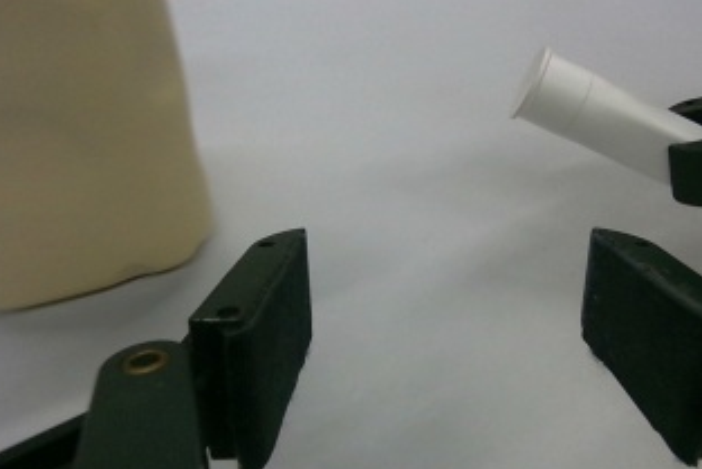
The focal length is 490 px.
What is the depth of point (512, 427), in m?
0.16
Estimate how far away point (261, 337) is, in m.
0.07
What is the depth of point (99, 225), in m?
0.14
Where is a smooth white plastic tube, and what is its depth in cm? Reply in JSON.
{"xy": [570, 102], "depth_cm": 16.3}
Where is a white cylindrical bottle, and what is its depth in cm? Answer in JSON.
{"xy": [72, 200], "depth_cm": 13.4}
